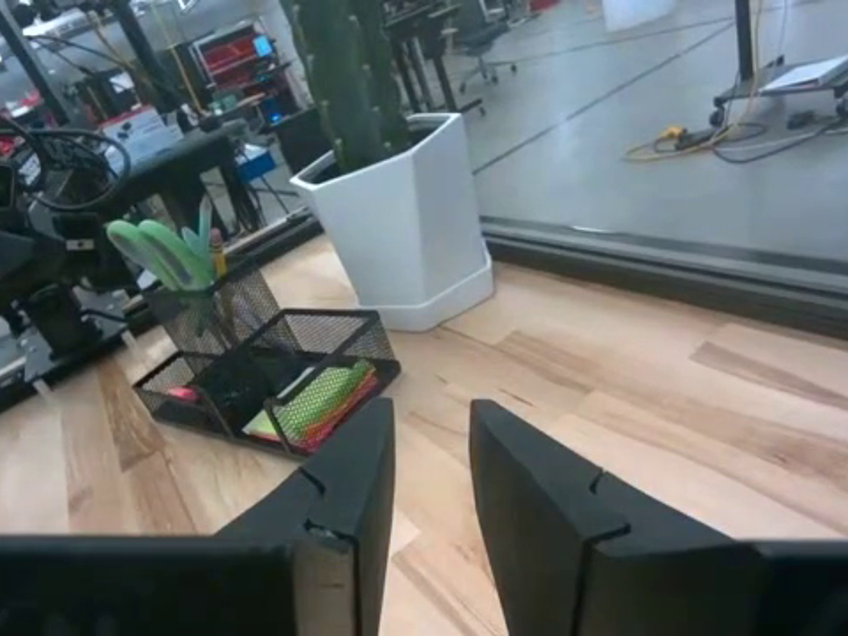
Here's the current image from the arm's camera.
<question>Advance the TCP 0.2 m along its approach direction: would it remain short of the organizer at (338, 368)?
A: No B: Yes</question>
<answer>B</answer>
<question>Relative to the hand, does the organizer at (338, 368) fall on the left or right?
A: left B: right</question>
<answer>A</answer>
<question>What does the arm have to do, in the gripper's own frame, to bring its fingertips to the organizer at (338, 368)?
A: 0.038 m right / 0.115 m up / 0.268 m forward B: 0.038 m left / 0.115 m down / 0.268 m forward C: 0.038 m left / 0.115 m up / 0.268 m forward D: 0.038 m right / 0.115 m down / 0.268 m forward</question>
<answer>B</answer>
